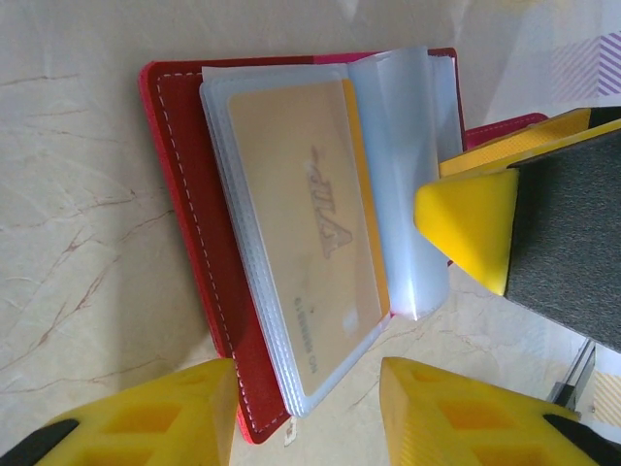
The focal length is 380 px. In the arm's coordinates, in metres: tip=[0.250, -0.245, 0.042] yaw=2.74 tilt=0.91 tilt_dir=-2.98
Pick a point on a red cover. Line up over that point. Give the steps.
Red cover: at (169, 83)
Going straight down, the gripper lands at: (268, 364)
Offset right in the picture ≈ -0.027 m
Offset up in the picture ≈ 0.068 m
Picture right, in the arm's axes = (cos(yaw), sin(yaw)) = (cos(2.74), sin(2.74)) = (-0.920, 0.391)
Picture up, in the arm's axes = (-sin(yaw), cos(yaw)) = (-0.391, -0.920)
Move = offset right × picture right + offset up × picture up = -0.027 × (-0.920, 0.391) + 0.068 × (-0.391, -0.920) = (-0.002, -0.073) m
Goal = tip + move = (0.250, -0.245) + (-0.002, -0.073) = (0.248, -0.318) m
Length of the move = √((-0.002)² + (-0.073)²) = 0.073 m
Lined up to begin with (within 0.02 m)? 0.073 ≥ 0.02, so no
